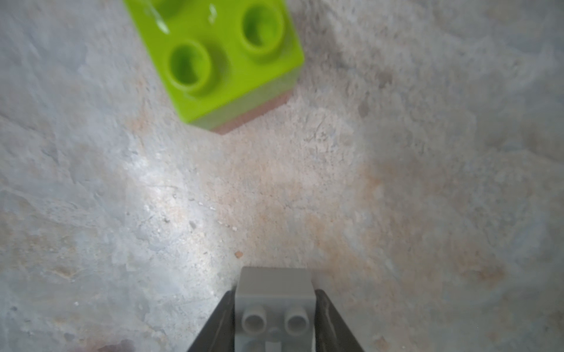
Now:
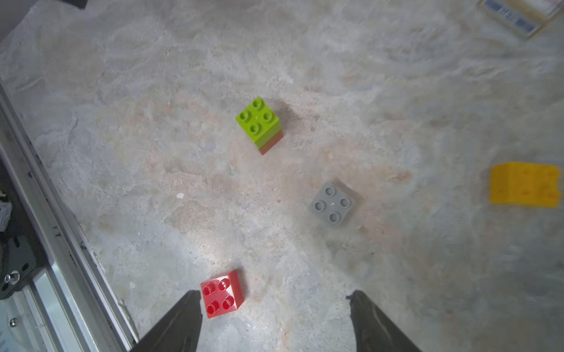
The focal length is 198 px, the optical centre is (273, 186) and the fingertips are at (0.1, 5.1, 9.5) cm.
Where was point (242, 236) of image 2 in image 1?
[143, 304]
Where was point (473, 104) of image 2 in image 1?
out of view
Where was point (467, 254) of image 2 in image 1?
out of view
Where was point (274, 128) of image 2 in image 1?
[275, 85]
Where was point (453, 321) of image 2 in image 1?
out of view
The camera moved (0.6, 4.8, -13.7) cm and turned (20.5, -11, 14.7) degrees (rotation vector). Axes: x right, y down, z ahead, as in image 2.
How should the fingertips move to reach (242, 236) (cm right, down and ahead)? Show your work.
In image 1: (143, 304)
Lens distortion: small
Corrected for the turn = (143, 304) rotated by (-20.5, 11, -14.7) degrees = (206, 447)
Disparity in y = 447 - 236 = 211 px
Pixels from centre = 447 - 186 = 261 px
Depth = (focal length * move down - pixels from centre * move ahead) / disparity = (198 * 4.8 - 261 * (-13.7)) / 211 = (950.4 - (-3575.7)) / 211 = 4526.1 / 211 = 21.5 cm
Right of the camera ~ -3.3 cm
Down from the camera ~ 5.1 cm
Offset = (right, down, depth) - fingertips = (-3.3, 5.1, 21.5) - (0.1, 5.1, 9.5) = (-3.4, 0.0, 12.0) cm
Between the fingers? no
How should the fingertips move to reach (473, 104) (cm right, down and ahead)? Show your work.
In image 1: out of view, so can't triangulate
Depth ~ 19.7 cm
Right of the camera ~ 19.9 cm
Down from the camera ~ -7.6 cm
Offset = (right, down, depth) - fingertips = (19.9, -7.6, 19.7) - (0.1, 5.1, 9.5) = (19.8, -12.7, 10.2) cm
Between the fingers? no
